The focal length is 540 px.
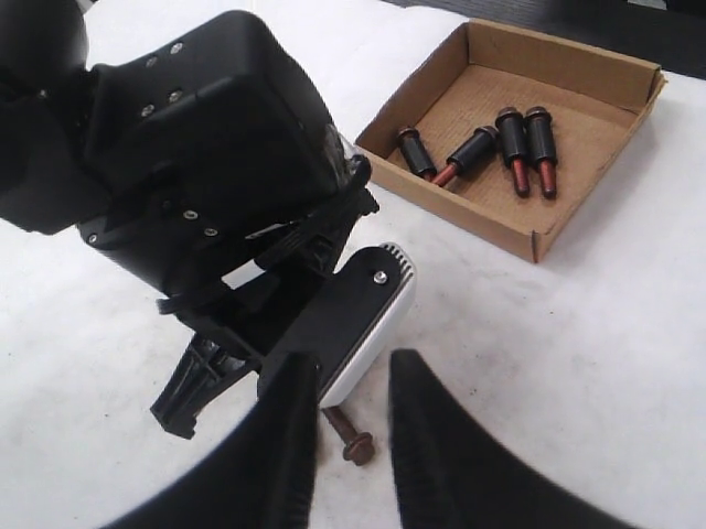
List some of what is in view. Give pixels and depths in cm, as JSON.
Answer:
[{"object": "bolt", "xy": [349, 438], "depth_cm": 32.0}, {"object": "cardboard box", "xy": [573, 54], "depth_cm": 39.8}]

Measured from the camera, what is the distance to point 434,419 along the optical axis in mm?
87

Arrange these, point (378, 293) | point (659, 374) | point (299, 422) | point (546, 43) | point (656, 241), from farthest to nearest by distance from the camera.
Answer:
point (546, 43), point (656, 241), point (659, 374), point (378, 293), point (299, 422)

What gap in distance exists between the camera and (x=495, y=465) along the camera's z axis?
2.92 inches

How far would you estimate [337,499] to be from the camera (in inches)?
12.42

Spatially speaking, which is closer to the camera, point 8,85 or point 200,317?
point 8,85

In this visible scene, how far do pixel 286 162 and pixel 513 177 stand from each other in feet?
0.80

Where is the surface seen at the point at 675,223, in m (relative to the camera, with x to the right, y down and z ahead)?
(0.204, -0.010, 0.346)

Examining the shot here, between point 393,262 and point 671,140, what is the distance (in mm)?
271

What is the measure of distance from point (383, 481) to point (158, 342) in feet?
0.66

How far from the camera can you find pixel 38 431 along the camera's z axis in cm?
39.8

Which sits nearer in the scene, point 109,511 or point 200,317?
point 200,317

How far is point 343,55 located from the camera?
0.52 m

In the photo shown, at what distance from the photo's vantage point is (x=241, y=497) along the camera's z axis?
65mm

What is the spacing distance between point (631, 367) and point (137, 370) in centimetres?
33.1

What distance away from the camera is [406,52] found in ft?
1.63

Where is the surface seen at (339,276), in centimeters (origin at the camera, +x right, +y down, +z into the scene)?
(-0.6, 1.5, 22.2)

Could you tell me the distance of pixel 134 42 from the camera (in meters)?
0.64
